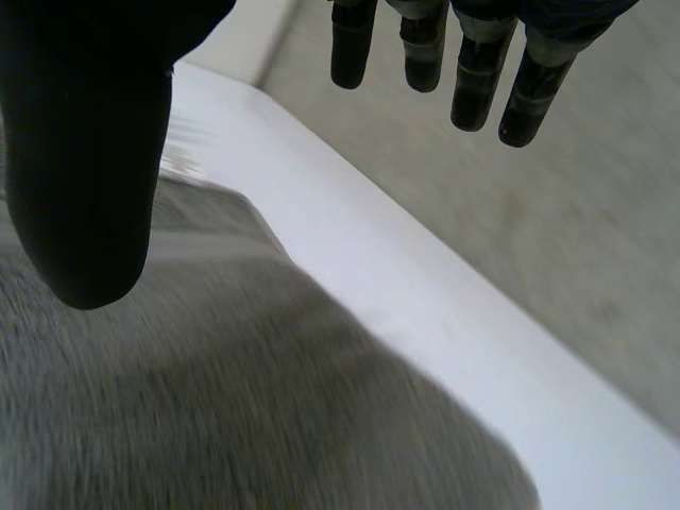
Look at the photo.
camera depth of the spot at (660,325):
51.2 centimetres
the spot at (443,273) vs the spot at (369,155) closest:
the spot at (443,273)
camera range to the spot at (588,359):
55.7 centimetres
